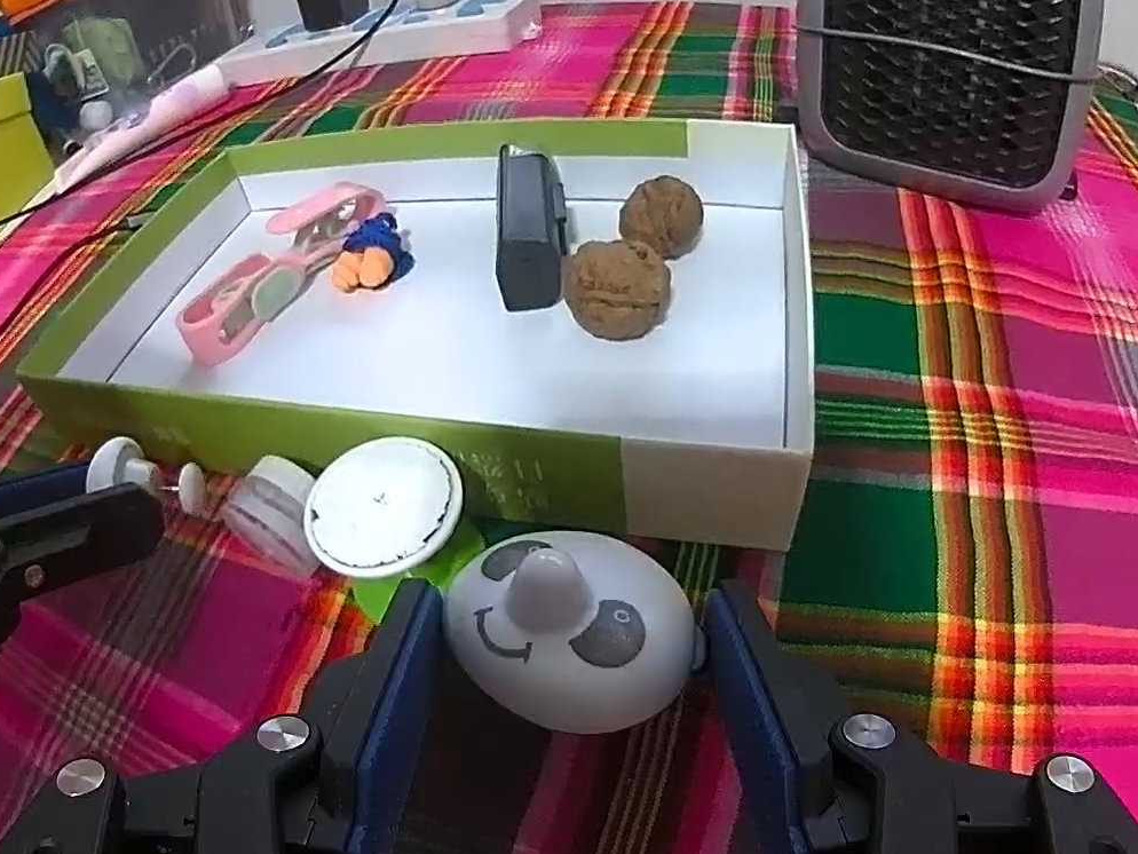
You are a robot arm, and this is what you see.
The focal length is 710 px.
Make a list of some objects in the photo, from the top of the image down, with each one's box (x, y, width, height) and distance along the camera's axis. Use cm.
1. green white cardboard box: [21, 119, 793, 432]; 18.0 cm
2. pink plastic clip: [175, 182, 211, 184]; 21.5 cm
3. blue orange toy figurine: [331, 212, 82, 80]; 23.2 cm
4. white round cap: [303, 437, 160, 142]; 13.7 cm

